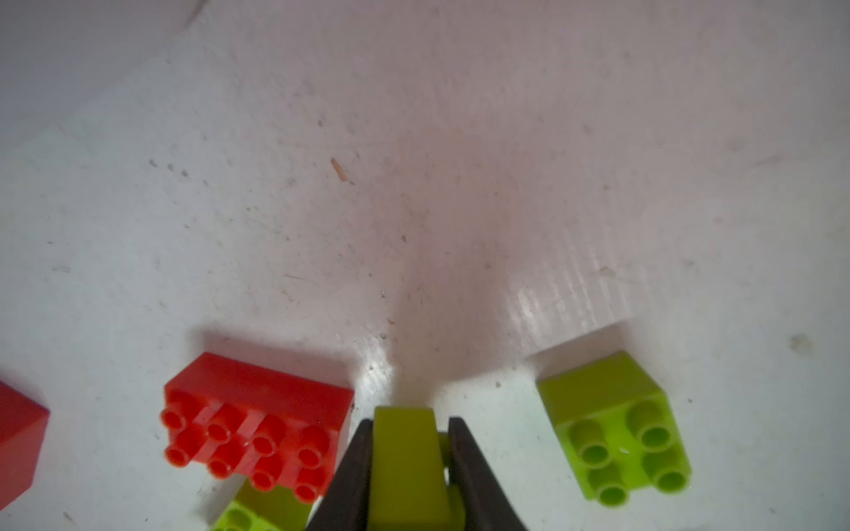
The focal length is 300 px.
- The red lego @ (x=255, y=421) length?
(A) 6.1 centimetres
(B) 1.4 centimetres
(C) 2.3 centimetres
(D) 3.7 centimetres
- (A)
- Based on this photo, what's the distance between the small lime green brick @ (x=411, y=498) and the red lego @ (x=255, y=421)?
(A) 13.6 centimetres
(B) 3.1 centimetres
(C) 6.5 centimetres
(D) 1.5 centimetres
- (C)
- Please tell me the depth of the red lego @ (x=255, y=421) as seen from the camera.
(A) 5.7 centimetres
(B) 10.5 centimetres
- (B)
